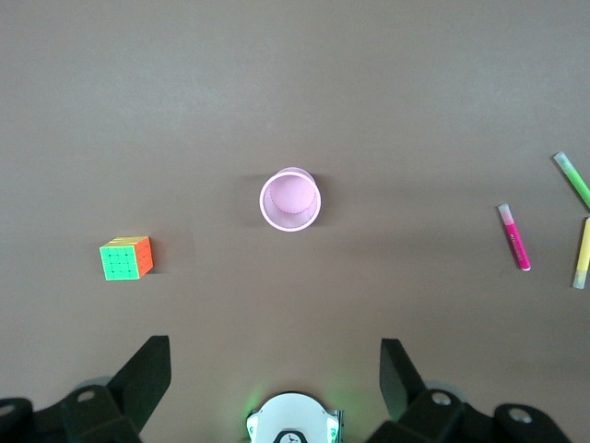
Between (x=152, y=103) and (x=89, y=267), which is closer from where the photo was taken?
(x=152, y=103)

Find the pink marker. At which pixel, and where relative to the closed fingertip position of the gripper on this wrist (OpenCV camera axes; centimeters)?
(515, 236), offset (39.2, -4.2, 45.6)

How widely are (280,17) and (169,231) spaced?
401 mm

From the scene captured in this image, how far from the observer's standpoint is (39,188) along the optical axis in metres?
0.631

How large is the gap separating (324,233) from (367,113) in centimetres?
21.6

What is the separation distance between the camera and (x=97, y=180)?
2.047 feet

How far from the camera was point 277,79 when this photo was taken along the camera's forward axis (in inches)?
22.58

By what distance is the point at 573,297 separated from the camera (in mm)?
654

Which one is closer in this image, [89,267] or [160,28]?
[160,28]

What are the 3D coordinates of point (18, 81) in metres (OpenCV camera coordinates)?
(-0.460, -0.237, 0.585)

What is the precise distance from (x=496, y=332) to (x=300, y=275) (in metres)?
0.392

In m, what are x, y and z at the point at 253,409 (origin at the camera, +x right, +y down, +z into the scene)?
(-0.090, 0.381, 0.737)

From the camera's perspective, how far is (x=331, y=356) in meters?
0.700

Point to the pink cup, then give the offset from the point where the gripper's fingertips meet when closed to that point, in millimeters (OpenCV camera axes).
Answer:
(290, 199), offset (-1, -106, 449)

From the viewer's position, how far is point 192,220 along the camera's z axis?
638mm

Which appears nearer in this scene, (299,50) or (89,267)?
(299,50)

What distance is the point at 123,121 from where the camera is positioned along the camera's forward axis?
0.597 meters

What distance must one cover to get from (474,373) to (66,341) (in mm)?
814

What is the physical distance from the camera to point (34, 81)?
58.4 cm
